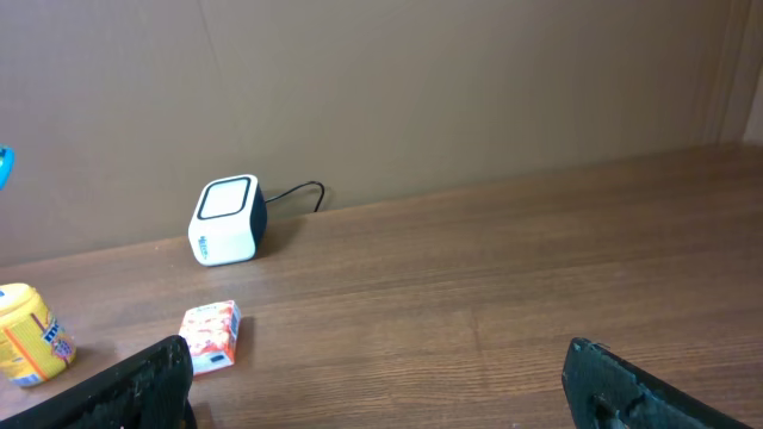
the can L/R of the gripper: Left.
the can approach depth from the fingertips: 21 centimetres.
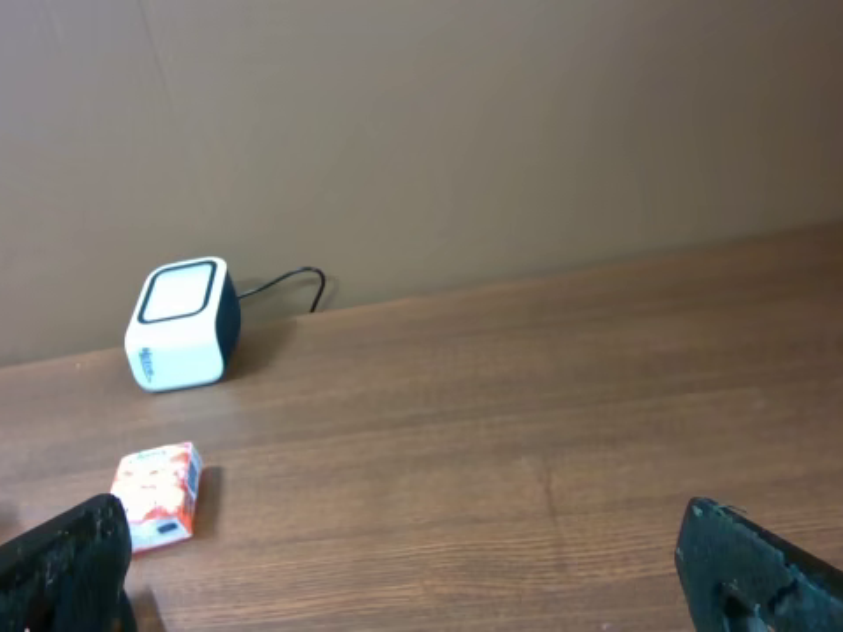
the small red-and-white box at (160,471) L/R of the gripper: Left.
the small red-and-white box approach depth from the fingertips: 23 centimetres.
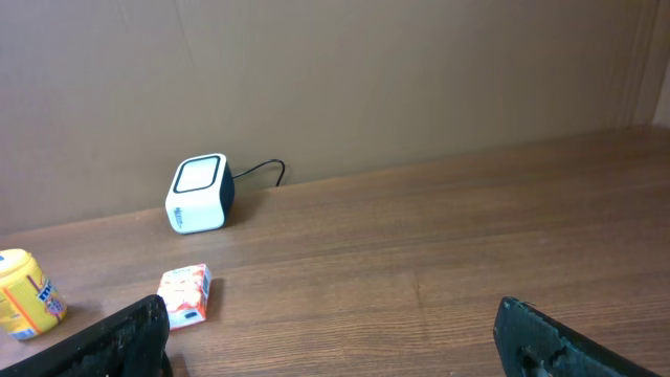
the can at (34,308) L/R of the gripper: Left.
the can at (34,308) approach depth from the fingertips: 21 centimetres.
